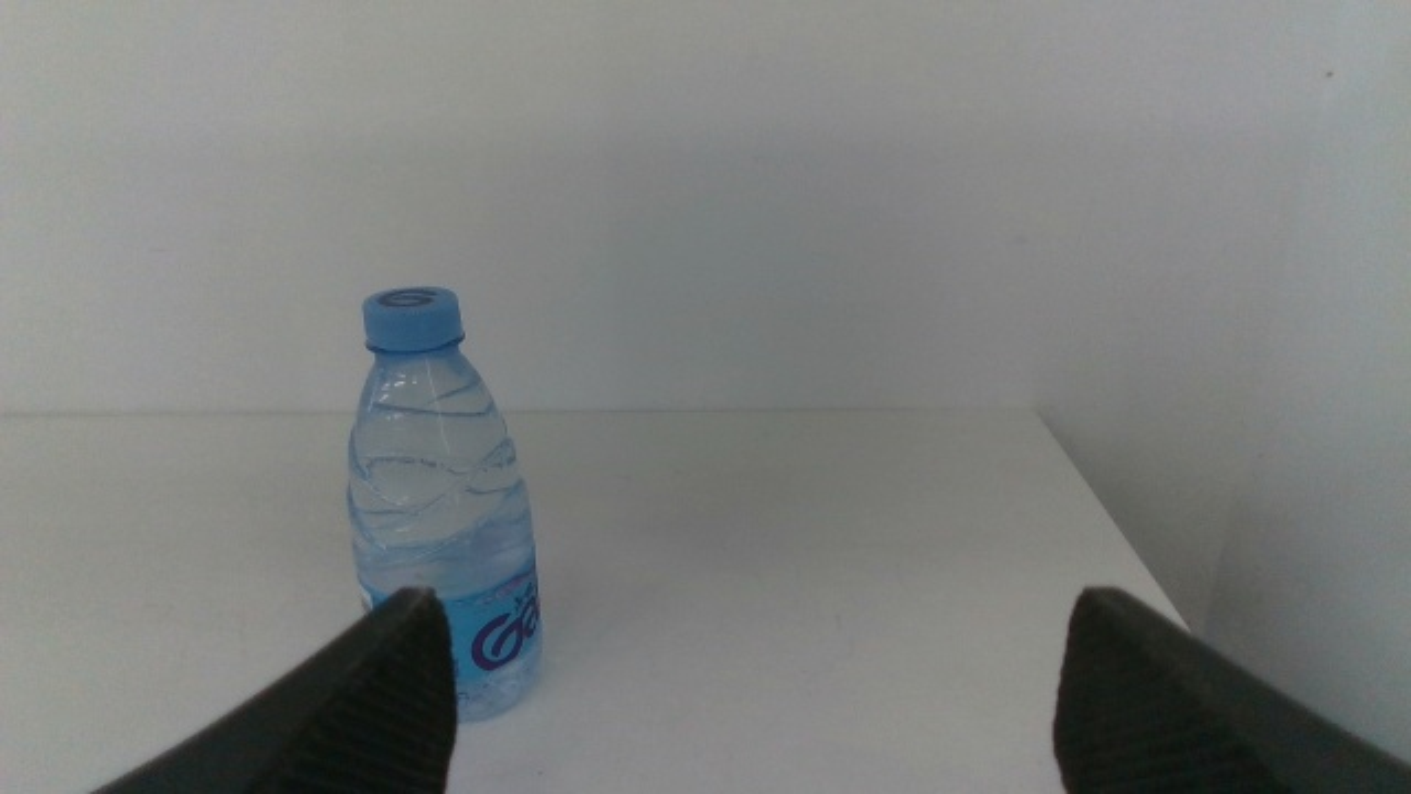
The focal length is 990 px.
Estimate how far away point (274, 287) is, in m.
0.617
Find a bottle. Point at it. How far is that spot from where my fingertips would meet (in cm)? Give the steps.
Where the fingertips would meet: at (752, 671), depth ~ 11.9 cm
Bottle: at (437, 497), depth ~ 34.5 cm
Ahead = object depth - fingertip depth = 34.5 - 11.9 = 22.6 cm
Right of the fingertips ~ -9.5 cm
Down from the fingertips ~ 0.1 cm
Distance = sqrt(ahead**2 + right**2 + down**2) = sqrt(22.6**2 + (-9.5)**2 + 0.1**2) = 24.5 cm
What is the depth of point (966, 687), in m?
0.400
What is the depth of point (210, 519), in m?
0.530
